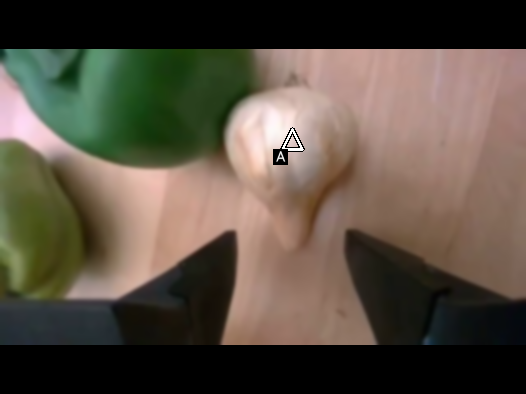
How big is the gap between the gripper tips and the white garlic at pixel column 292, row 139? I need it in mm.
The white garlic at pixel column 292, row 139 is 43 millimetres away.

